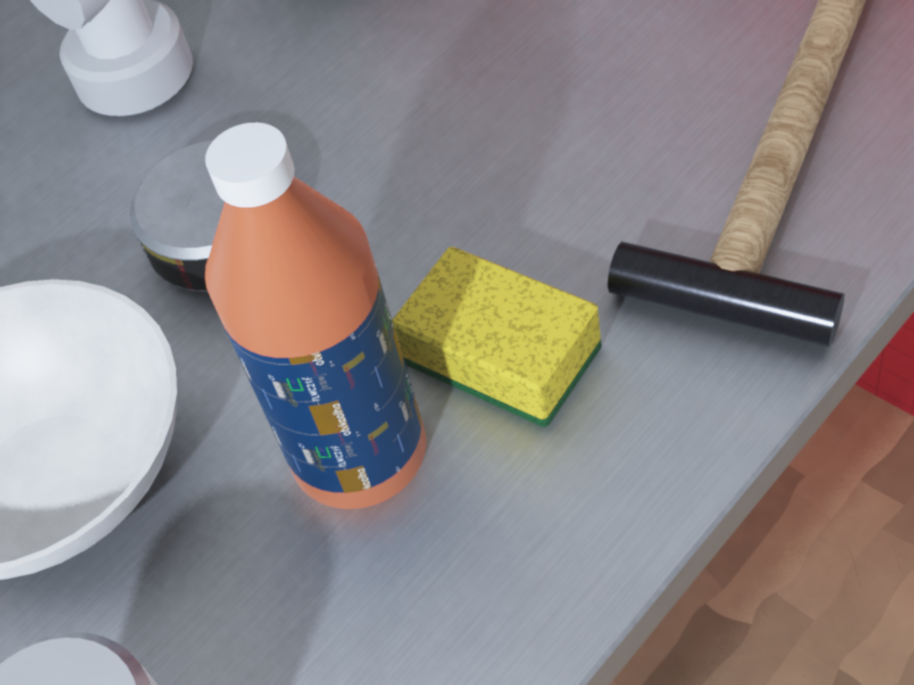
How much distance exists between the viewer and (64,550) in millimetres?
601

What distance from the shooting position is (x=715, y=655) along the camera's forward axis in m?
1.37

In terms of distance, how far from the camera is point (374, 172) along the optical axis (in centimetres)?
77.5

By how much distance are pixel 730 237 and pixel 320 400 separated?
0.753 feet

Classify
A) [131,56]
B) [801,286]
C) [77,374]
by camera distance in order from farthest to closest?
[131,56], [77,374], [801,286]

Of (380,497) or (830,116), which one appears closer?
(380,497)

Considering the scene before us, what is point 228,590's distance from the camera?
24.89 inches

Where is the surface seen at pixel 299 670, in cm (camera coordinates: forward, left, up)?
(60.4, 6.8, -14.3)

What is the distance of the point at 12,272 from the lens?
2.525 feet

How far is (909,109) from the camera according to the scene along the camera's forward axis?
746 millimetres

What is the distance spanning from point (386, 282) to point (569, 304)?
11.4 centimetres

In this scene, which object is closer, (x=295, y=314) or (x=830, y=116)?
(x=295, y=314)

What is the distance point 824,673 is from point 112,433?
0.88m

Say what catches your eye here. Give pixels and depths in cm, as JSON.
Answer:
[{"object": "hammer", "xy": [758, 212], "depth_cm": 68.6}, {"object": "bottle", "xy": [311, 325], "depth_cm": 53.7}]

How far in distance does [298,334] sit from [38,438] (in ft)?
0.72

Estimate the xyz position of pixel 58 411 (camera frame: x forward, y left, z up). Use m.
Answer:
(0.702, 0.201, -0.035)

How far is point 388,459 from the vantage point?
62.7 cm

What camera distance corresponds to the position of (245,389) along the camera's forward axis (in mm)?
699
